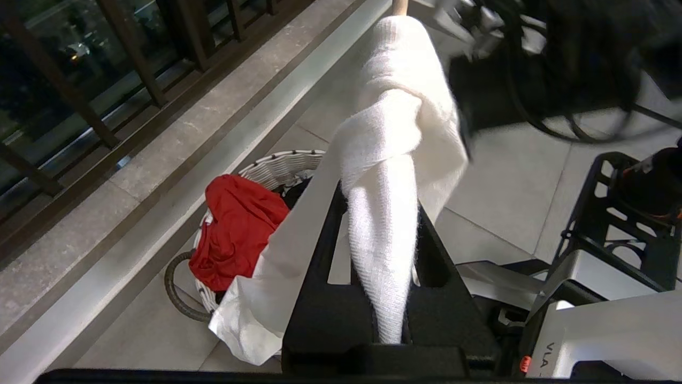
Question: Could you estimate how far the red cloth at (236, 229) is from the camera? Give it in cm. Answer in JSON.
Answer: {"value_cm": 59.9}

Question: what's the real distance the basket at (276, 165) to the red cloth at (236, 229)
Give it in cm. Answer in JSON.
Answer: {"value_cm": 18.0}

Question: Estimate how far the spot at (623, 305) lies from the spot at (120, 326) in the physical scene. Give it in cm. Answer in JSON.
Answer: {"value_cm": 97.8}

